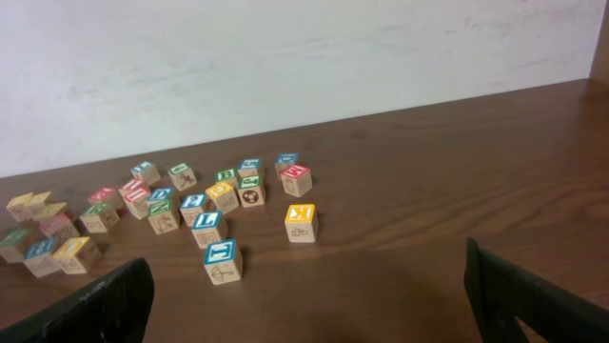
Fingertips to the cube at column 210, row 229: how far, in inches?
10.7 in.

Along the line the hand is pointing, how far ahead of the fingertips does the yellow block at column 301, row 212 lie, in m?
0.219 m.

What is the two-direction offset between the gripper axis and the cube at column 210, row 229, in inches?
4.1 in left, then 5.2 in down.

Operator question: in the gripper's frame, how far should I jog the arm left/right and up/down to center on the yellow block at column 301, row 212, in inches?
0.1 in left, then 4.5 in down.

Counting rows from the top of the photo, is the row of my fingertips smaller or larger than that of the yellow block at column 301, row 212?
Larger.

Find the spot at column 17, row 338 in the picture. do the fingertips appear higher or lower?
Higher.

